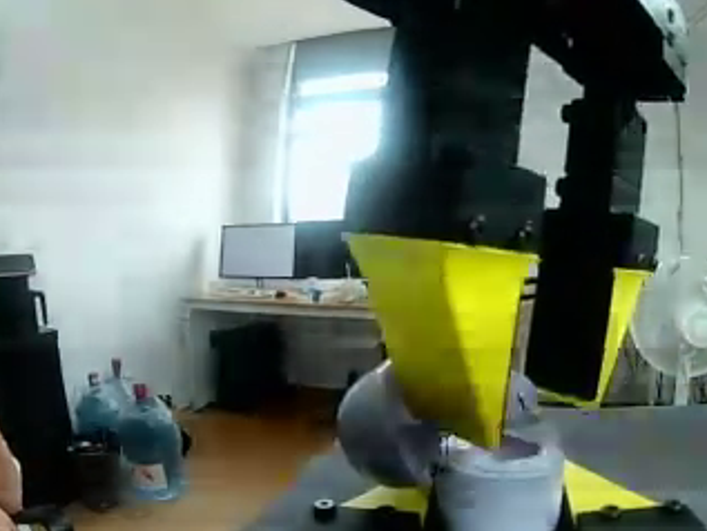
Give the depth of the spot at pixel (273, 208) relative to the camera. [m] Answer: Around 3.299 m
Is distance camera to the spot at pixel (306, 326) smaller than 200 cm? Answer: No
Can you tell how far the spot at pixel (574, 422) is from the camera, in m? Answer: Around 0.562 m
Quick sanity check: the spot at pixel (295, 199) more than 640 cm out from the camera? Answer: No
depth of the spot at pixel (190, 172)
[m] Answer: Around 2.878 m
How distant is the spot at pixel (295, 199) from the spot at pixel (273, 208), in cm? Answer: Around 17.4 cm
